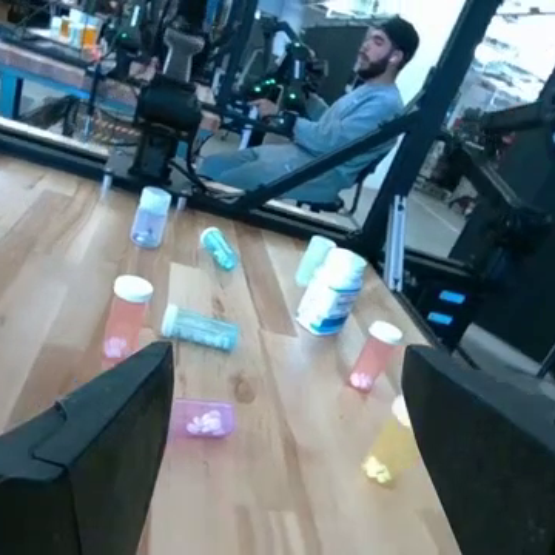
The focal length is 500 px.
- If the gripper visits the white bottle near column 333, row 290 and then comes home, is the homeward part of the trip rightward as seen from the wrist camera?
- no
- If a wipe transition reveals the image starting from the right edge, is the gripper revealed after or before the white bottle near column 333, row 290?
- after
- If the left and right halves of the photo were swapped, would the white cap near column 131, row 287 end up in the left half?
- no
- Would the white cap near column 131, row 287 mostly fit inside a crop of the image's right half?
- no
